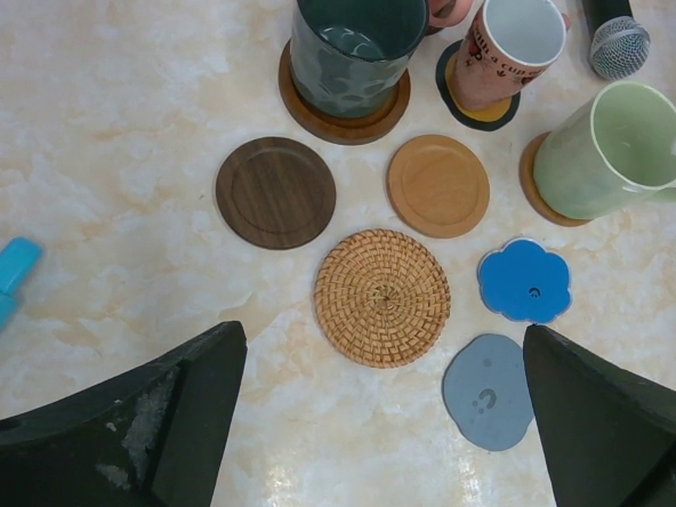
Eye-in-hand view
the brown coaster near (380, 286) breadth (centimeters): 10.6
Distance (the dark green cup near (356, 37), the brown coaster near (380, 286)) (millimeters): 203
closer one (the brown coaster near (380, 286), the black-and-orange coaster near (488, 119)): brown coaster
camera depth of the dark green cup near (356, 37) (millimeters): 399
